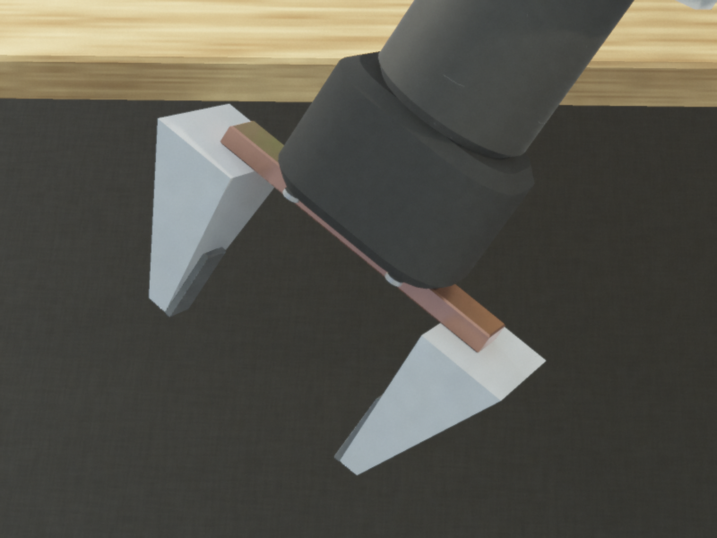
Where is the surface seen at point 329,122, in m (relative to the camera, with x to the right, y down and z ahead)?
(-0.007, -0.036, 0.392)

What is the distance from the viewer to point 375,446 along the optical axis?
41.6 centimetres

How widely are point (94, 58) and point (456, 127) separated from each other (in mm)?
347

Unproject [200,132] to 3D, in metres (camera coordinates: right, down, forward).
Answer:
(-0.042, -0.036, 0.418)

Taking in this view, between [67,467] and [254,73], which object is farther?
[67,467]

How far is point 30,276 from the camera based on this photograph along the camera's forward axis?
1.464 meters

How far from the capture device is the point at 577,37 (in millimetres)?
373

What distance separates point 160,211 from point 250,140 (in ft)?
0.102

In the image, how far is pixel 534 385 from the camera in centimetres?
137.7

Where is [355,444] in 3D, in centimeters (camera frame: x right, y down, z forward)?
(-0.1, 4.6, 42.0)

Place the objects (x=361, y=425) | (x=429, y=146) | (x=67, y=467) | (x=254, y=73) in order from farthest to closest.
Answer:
1. (x=67, y=467)
2. (x=254, y=73)
3. (x=361, y=425)
4. (x=429, y=146)

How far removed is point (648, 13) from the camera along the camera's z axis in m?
0.691

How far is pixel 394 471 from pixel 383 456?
0.931 metres

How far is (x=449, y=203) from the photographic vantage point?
38.4 cm

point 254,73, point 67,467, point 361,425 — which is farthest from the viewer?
point 67,467

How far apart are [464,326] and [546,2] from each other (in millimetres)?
86

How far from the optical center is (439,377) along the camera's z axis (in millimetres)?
395

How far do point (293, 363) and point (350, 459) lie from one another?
3.215 ft

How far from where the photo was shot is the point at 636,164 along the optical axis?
1500 millimetres

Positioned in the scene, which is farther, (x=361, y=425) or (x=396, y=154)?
(x=361, y=425)

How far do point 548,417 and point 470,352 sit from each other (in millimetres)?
974

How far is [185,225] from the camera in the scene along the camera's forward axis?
0.420 m
